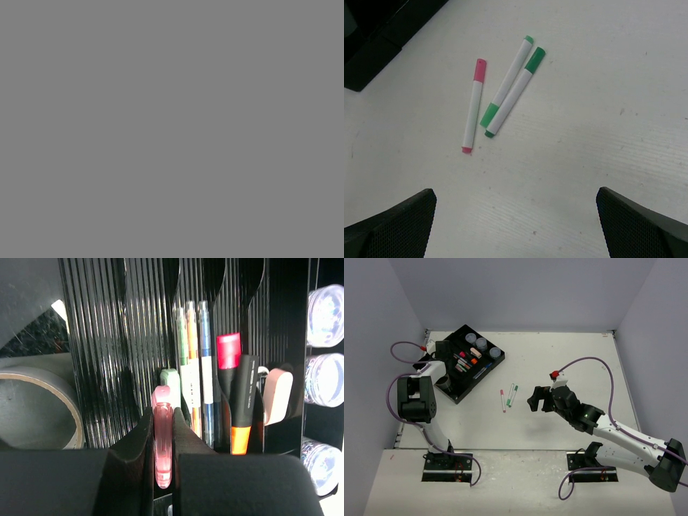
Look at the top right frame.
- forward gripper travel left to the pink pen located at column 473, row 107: 19 centimetres
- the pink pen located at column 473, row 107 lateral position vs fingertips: left 6 centimetres
